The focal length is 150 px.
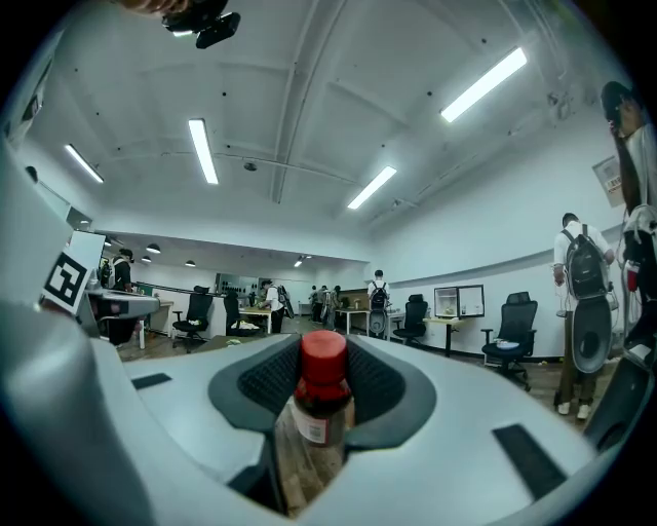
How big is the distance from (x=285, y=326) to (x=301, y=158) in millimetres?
5124

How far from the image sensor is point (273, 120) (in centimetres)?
179.1

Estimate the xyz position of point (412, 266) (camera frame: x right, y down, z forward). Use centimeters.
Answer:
(186.4, 14.8, 313.7)

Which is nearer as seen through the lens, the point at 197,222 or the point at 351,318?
the point at 197,222

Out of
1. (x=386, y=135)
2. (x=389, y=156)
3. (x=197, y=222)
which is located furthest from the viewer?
(x=197, y=222)

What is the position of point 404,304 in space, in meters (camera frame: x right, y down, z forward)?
(1.814, 1.043, 3.307)

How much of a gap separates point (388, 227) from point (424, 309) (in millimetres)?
2209

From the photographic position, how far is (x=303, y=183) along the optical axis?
3.127 m

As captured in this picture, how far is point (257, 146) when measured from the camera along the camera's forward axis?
7.281ft

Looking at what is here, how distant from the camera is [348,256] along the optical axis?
4.085 metres

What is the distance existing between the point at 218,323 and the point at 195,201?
110.91 inches

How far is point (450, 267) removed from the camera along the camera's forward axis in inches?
92.38

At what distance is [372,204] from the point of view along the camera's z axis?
3624mm

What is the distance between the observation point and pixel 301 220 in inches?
149.49

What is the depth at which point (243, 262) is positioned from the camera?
5.306m

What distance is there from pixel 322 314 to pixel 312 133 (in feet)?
15.851

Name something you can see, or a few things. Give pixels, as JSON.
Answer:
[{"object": "small clear bottle", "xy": [316, 411]}]

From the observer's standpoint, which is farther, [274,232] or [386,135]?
[274,232]
